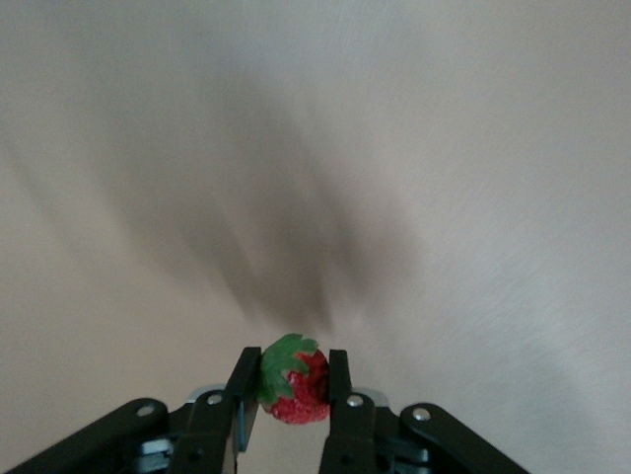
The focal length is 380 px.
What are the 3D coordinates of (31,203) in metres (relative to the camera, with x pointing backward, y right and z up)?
(-0.197, -0.150, 0.019)

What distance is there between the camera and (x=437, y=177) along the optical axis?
16.3cm

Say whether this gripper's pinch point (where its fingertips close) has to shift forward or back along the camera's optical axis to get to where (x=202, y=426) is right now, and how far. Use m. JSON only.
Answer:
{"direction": "back", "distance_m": 0.060}

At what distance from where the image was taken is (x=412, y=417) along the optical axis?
0.109 meters

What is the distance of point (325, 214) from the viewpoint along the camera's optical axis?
0.570ft

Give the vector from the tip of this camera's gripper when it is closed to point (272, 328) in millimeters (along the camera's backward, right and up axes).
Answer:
(-26, -13, 19)

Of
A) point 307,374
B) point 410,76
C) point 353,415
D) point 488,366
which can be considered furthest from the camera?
point 488,366

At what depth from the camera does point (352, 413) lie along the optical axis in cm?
11.3

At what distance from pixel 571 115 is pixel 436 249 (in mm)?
74

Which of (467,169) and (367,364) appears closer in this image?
(467,169)

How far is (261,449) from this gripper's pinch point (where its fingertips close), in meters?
0.069

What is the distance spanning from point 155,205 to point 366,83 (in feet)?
0.375

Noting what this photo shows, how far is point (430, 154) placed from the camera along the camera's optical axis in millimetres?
161

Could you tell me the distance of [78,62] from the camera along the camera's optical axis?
0.582 ft

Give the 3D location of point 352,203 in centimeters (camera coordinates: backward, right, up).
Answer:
(-17.1, 1.5, 1.7)

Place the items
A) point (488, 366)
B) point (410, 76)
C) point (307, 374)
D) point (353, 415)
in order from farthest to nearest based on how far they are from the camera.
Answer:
1. point (488, 366)
2. point (410, 76)
3. point (307, 374)
4. point (353, 415)

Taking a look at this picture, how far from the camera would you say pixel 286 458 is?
20.5 cm

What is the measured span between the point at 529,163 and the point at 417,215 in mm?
49

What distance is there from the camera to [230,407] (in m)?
0.115

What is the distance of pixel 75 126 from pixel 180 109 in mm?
56

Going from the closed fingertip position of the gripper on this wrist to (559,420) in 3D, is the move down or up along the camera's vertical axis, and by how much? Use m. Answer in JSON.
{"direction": "down", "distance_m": 0.021}

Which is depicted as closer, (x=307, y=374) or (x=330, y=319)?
(x=307, y=374)

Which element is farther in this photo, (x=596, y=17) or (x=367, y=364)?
(x=367, y=364)

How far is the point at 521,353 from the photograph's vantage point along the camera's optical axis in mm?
172

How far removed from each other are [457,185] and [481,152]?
16mm

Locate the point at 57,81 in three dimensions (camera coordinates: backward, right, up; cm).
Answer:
(-18.1, -12.5, 7.6)

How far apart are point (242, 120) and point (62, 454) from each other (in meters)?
0.135
